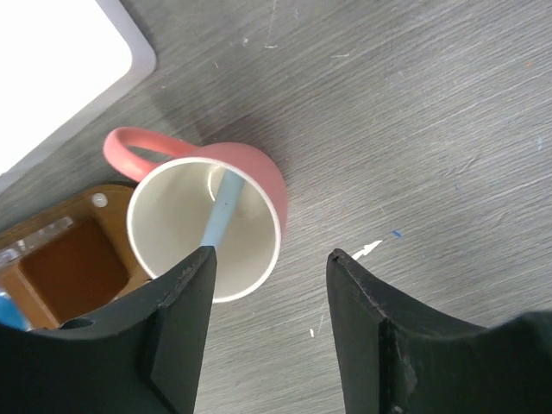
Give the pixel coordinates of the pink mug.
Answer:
(260,172)

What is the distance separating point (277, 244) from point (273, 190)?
32 millimetres

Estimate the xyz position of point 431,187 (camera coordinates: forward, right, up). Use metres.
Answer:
(0.274, 0.115, 0.014)

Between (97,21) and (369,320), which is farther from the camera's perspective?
(97,21)

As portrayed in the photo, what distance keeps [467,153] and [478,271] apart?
9.4 centimetres

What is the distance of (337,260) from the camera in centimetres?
12.5

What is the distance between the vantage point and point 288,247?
0.30 metres

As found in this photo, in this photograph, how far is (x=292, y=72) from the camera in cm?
26.1

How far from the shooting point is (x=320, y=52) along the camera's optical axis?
0.26m

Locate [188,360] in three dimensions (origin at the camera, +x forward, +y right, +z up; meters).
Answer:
(0.105, -0.025, -0.044)

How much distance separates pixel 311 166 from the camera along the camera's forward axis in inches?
11.04

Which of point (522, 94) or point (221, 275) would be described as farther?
point (522, 94)

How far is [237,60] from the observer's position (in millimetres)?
263

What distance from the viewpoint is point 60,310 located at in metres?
0.23

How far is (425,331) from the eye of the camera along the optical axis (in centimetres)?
6.7

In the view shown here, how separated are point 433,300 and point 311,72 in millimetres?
203

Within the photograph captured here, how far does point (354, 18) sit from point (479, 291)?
0.746 ft

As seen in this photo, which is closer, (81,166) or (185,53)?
(185,53)
